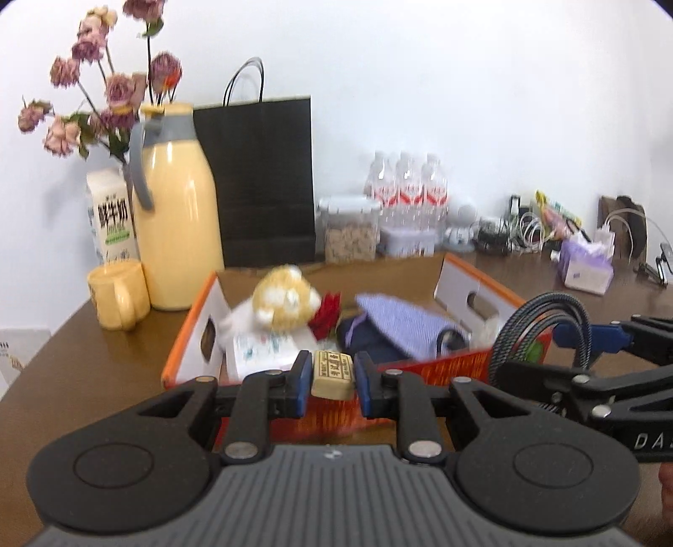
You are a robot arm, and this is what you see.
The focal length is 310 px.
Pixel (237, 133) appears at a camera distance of 0.511 m.
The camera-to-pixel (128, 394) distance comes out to 0.260 m.
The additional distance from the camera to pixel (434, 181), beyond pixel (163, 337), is 0.310 m.
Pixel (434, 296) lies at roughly 0.461 m from the camera.
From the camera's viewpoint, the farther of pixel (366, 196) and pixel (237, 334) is pixel (366, 196).
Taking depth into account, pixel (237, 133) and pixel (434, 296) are 0.442 m apart.
